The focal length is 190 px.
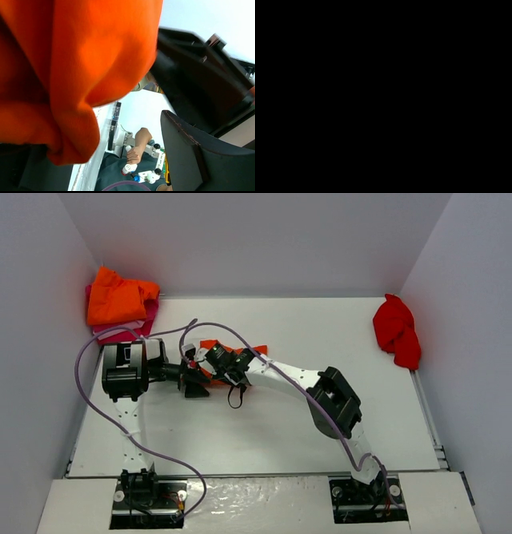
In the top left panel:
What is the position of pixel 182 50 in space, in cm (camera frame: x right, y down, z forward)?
(5.1, -4.2, 17.3)

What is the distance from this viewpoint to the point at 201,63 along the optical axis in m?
0.161

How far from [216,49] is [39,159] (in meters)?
0.194

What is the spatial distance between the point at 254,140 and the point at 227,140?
21 mm

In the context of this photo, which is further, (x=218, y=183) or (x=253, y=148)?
(x=253, y=148)

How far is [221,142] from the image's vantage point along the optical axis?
0.265 ft

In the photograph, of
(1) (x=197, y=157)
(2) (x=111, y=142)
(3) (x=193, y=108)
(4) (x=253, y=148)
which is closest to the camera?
(1) (x=197, y=157)

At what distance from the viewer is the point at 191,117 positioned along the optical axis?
0.175 metres

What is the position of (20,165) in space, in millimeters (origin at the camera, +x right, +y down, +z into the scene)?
(-38, 25, 67)

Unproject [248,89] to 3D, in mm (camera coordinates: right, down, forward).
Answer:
(104, -6, 158)

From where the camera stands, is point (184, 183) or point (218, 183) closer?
point (218, 183)

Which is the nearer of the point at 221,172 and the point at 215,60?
the point at 221,172

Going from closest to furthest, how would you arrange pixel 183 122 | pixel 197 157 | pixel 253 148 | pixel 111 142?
1. pixel 197 157
2. pixel 183 122
3. pixel 253 148
4. pixel 111 142

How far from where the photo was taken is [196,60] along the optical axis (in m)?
0.163

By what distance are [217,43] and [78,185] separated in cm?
36.6

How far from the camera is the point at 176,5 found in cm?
81.1

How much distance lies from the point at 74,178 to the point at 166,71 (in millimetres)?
270

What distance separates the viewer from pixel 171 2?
80.4 cm

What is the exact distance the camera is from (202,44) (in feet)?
0.645

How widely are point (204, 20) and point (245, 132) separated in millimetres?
820

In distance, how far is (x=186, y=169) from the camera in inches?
3.39

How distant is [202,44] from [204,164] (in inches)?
6.41

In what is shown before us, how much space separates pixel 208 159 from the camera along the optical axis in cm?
6.2
